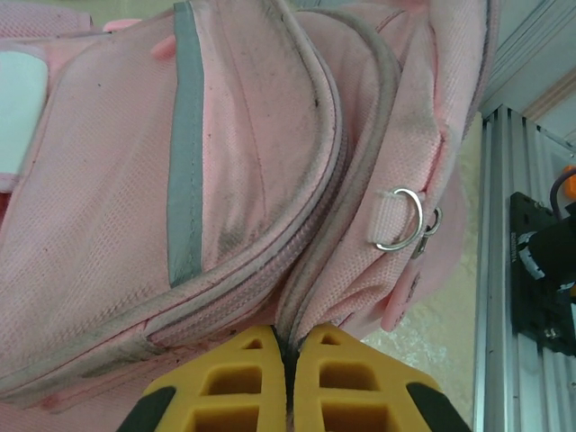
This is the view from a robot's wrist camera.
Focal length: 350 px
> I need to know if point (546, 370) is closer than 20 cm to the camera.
No
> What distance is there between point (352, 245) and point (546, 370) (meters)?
0.374 m or so.
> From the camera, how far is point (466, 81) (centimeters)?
It's roughly 8.7 cm from the lens.
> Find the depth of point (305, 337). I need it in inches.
Somewhere near 3.2 in.
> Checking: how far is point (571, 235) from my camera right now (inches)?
Roughly 13.7 in from the viewpoint.
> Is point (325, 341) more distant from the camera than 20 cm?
No
